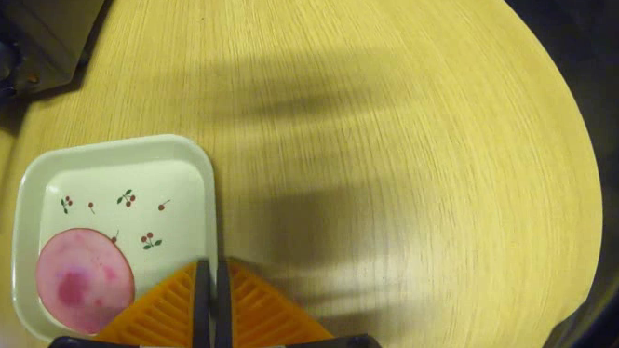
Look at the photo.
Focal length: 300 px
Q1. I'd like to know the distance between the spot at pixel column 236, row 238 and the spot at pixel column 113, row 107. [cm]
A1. 15.1 cm.

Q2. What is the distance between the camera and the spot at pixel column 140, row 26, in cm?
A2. 21.9 cm.

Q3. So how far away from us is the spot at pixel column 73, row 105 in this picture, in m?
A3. 0.194 m.

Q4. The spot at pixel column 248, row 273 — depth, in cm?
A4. 13.6 cm.

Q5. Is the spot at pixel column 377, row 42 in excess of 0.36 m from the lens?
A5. No.

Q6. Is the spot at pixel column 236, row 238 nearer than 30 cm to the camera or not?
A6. Yes.

